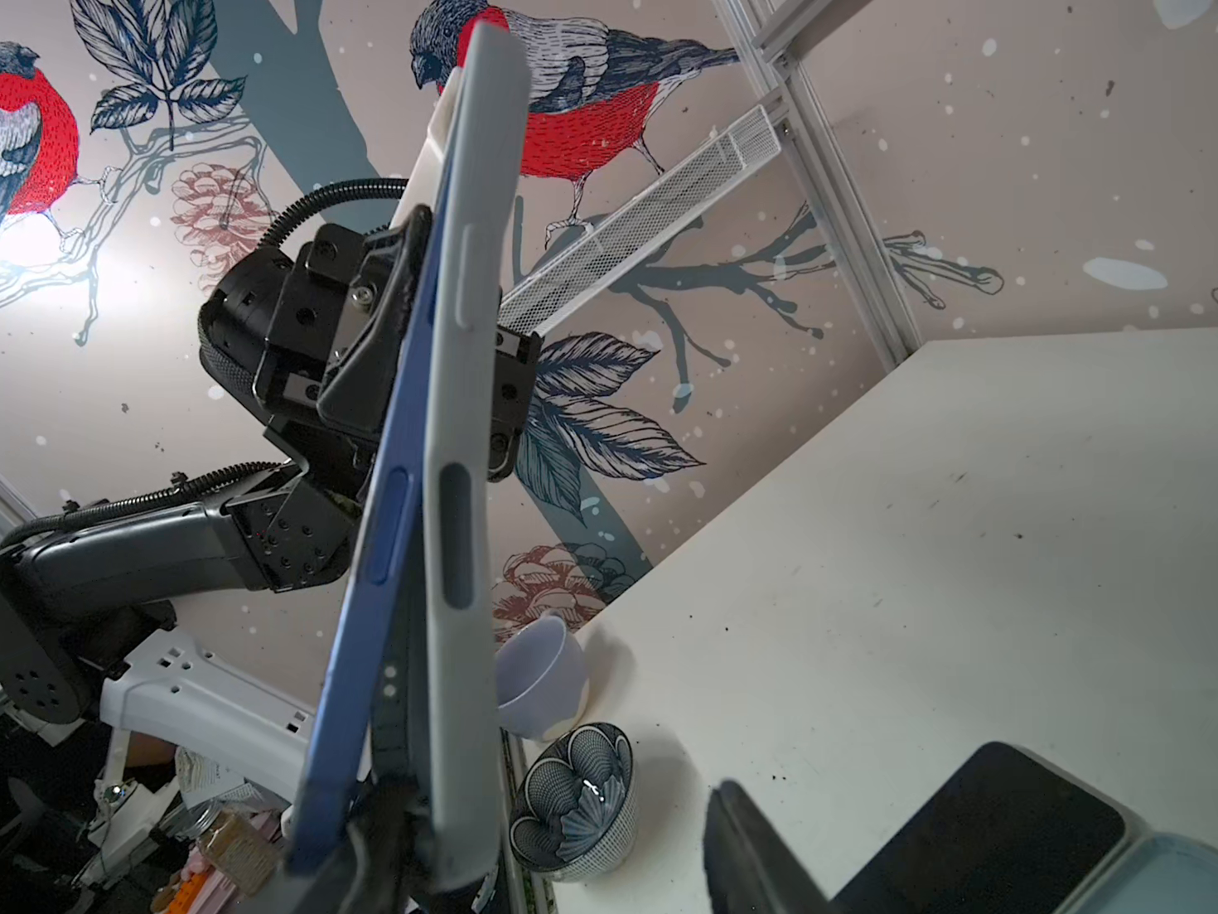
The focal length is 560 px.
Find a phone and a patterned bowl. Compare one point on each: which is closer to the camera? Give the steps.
Phone: at (968, 882), depth ≈ 28.2 cm
Patterned bowl: at (575, 813), depth ≈ 46.0 cm
Depths: 28.2 < 46.0
Answer: phone
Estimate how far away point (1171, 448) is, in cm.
40.8
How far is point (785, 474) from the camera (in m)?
0.713
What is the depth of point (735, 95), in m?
0.711
